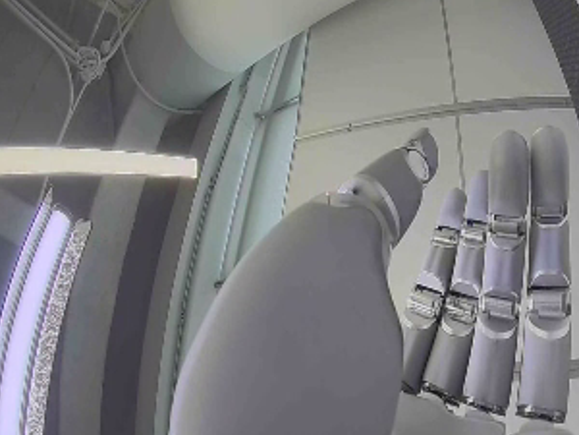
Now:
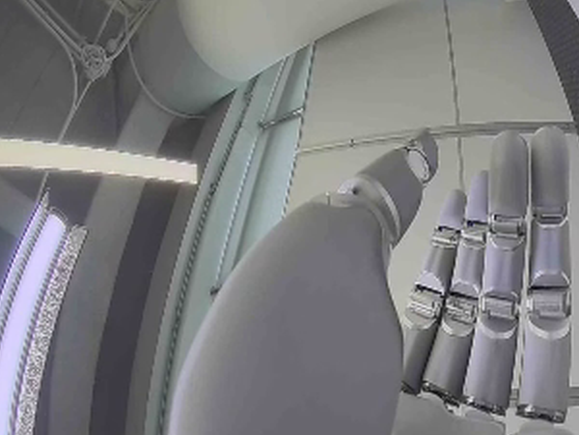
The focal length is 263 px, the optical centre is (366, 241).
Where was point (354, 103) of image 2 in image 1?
[350, 87]
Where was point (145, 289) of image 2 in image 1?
[150, 286]
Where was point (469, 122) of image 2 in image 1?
[467, 101]
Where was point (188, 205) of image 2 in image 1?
[188, 200]
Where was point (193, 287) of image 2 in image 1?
[198, 279]
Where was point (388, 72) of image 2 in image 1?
[384, 54]
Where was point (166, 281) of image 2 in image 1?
[170, 276]
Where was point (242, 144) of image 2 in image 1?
[240, 135]
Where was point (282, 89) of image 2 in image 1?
[278, 78]
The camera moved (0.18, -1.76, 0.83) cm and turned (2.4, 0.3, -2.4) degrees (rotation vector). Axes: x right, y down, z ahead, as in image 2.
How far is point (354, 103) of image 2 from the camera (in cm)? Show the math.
In image 1: (350, 87)
Lens distortion: too large to triangulate
Estimated depth ≈ 156.0 cm
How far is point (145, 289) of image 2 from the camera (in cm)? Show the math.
In image 1: (150, 286)
Lens distortion: too large to triangulate
Estimated depth ≈ 146.9 cm
